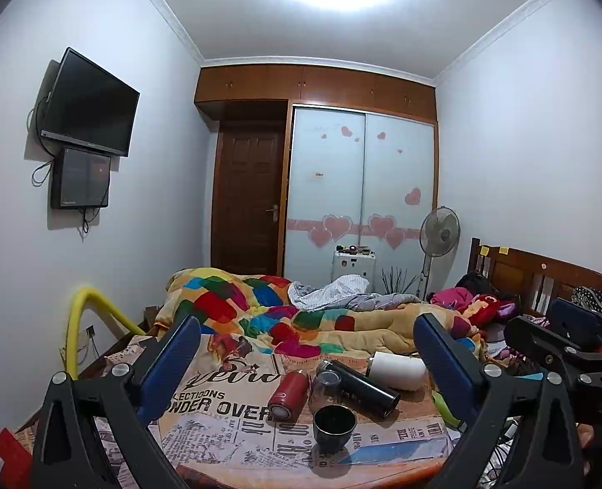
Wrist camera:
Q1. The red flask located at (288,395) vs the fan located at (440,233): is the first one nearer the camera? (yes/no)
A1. Yes.

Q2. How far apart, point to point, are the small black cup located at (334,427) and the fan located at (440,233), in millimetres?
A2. Approx. 1882 mm.

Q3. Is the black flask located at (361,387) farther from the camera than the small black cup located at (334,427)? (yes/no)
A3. Yes.

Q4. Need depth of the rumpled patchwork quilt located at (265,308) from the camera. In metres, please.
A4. Approx. 1.186 m.

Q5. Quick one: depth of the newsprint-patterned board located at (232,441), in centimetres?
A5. Approx. 36.4 cm.

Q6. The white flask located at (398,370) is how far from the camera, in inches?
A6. Approx. 19.8 in.

